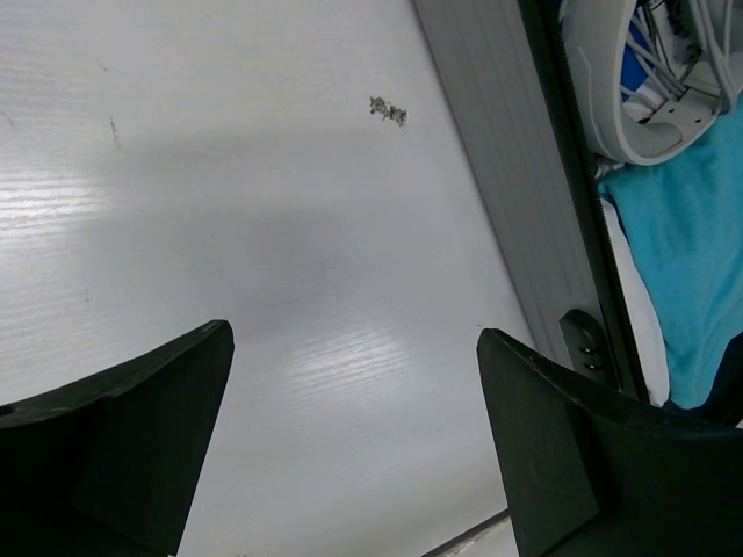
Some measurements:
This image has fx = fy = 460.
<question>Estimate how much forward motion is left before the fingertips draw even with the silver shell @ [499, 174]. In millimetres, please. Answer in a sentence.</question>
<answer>Along where the gripper points, the separation between its tips and the silver shell @ [499, 174] is 189 mm.</answer>
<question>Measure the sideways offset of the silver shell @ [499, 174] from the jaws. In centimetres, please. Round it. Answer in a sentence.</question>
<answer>The TCP must translate sideways to align with the silver shell @ [499, 174], by 10 cm to the right.</answer>
